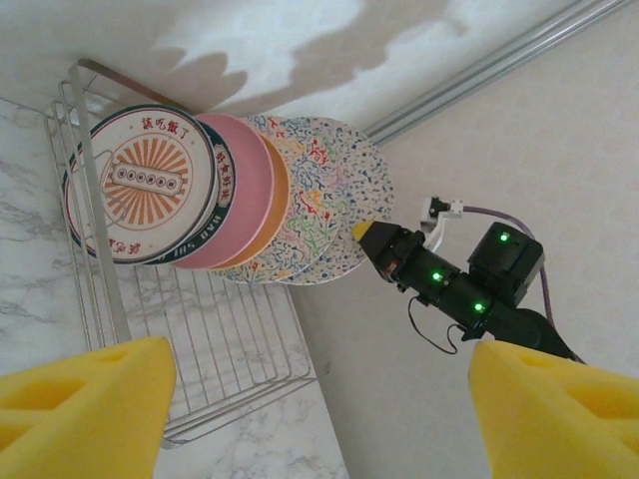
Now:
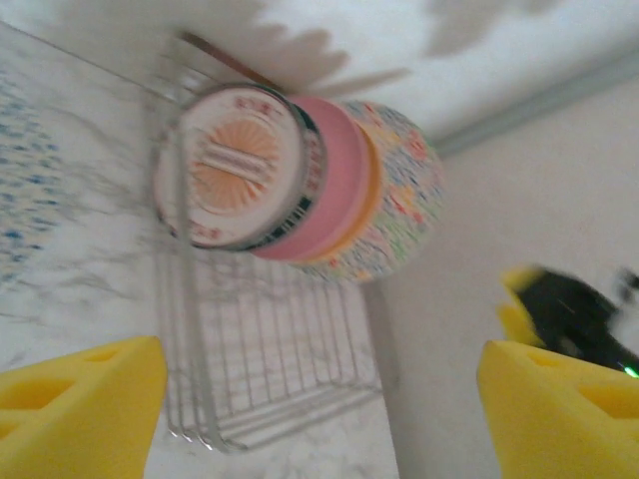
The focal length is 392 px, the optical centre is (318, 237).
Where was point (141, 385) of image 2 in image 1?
on the gripper
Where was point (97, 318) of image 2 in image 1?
[17, 346]
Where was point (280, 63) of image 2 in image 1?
[183, 84]
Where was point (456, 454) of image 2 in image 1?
[392, 430]
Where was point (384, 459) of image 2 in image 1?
[328, 447]
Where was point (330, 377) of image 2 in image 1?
[267, 377]
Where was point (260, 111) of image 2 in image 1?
[167, 129]
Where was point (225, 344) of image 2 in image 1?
hidden
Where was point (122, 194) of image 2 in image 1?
[32, 220]
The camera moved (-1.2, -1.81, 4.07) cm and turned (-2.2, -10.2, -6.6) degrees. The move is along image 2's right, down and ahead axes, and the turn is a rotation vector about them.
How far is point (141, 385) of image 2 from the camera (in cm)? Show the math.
Same point in image 1: it moves with the camera, so can't triangulate
Depth ~ 8.4 cm
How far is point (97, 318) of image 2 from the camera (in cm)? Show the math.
Same point in image 1: (17, 346)
Lens distortion: small
Without the rotation = (17, 346) rotated by (2.2, 10.2, 6.6) degrees = (109, 292)
Shift in y = 292 - 318 = -26 px
Pixels from centre = 292 - 237 = 55 px
Depth = (focal length * move down - pixels from centre * move ahead) / shift = (392 * (-1.81) - 55 * 4.07) / (-26) = (-709.52 - 223.85) / (-26) = -933.37 / (-26) = 35.9 cm
